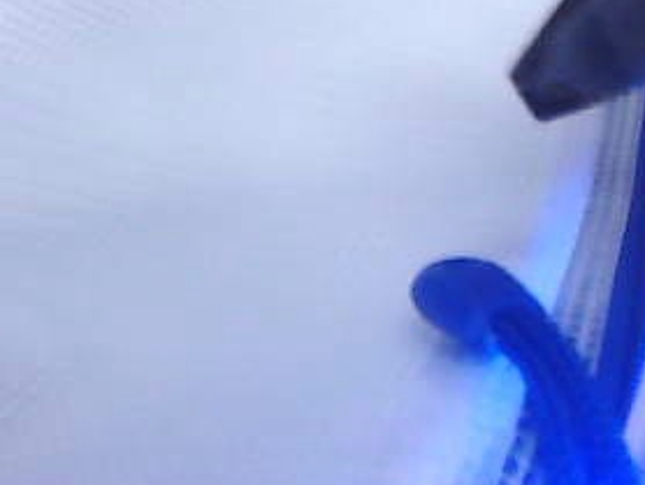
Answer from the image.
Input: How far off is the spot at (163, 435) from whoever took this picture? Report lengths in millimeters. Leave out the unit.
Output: 221
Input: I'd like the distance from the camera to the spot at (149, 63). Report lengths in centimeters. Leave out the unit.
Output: 26.4
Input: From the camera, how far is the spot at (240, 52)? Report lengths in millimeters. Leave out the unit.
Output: 271
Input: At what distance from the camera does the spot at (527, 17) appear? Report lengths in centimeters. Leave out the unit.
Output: 29.5
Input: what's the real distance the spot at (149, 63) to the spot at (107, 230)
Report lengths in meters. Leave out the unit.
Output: 0.048
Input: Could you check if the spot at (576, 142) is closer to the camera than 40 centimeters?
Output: yes
